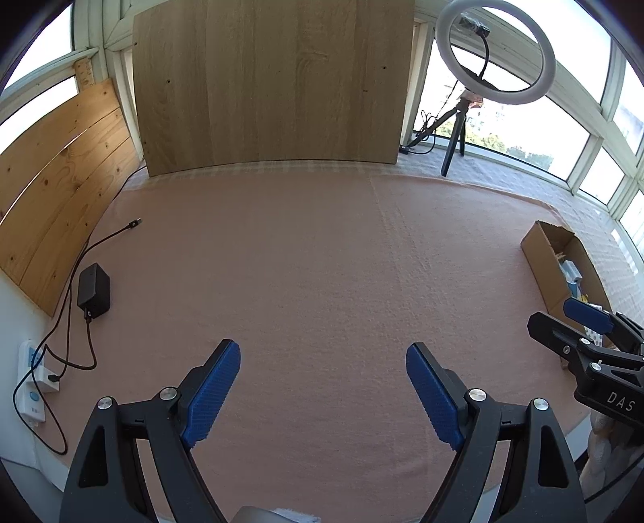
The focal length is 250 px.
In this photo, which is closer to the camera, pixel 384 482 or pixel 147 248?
pixel 384 482

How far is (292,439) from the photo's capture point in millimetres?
193

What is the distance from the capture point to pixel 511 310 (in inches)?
11.14

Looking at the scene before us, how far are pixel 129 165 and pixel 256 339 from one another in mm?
561

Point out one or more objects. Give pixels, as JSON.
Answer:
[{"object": "white power strip", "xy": [31, 407]}, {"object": "black adapter", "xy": [94, 291]}]

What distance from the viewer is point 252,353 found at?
24.0 centimetres

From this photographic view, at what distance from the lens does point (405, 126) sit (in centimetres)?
49.9

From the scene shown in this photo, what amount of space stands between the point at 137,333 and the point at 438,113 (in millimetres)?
716

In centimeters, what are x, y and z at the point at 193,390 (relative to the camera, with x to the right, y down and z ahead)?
(-4.6, 4.0, 7.1)

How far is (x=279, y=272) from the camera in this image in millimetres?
301

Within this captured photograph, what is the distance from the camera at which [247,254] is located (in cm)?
31.5

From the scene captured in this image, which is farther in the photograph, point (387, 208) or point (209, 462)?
point (387, 208)

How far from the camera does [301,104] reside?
38.2cm

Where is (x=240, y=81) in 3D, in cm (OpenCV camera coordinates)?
(-15.4, -35.4, 33.3)

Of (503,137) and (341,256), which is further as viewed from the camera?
(503,137)

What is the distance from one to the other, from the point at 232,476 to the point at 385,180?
49.8 cm

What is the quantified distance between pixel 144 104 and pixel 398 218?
1.814 ft

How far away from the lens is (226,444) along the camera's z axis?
0.182 metres
